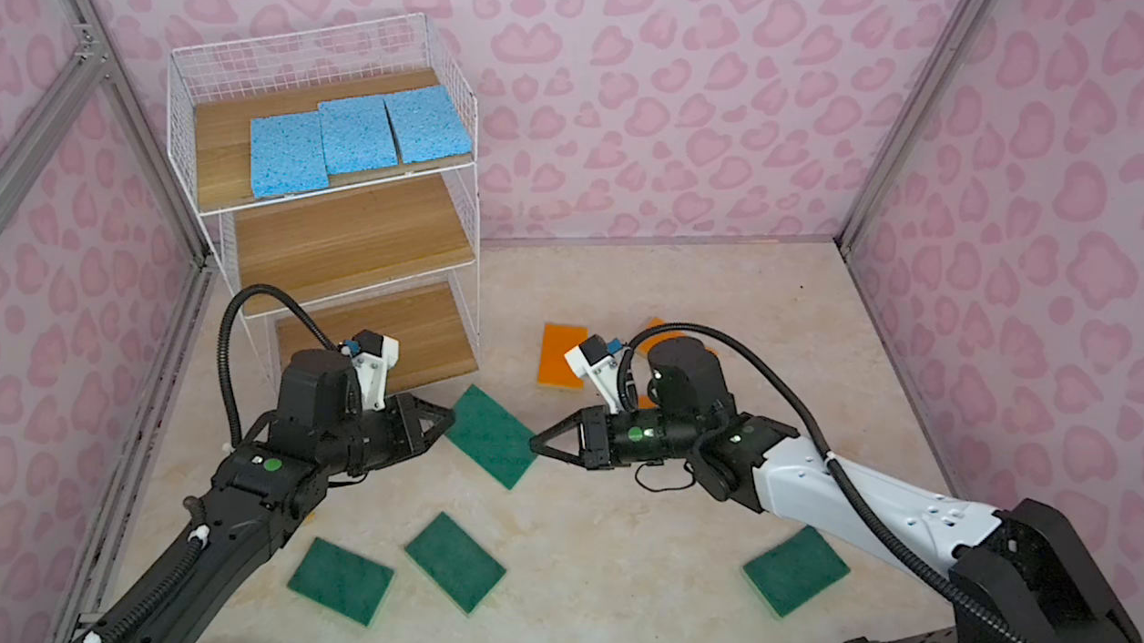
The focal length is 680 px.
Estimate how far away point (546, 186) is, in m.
1.175
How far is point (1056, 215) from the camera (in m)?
0.834
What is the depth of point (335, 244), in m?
0.890
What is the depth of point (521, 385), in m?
1.044
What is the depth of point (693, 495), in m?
0.930
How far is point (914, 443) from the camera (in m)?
0.982
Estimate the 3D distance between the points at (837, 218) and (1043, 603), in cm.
88.5
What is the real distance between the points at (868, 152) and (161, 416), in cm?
120.8
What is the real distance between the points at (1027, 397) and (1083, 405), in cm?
8.7
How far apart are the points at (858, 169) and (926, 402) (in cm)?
39.5
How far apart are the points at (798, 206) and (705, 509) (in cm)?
60.0
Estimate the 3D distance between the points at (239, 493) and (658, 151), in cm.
85.0
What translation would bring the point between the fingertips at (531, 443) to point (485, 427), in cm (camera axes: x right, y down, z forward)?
-5.3, -1.8, 0.7
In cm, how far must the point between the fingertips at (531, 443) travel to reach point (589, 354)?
12.4
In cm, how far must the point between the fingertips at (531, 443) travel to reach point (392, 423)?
17.2
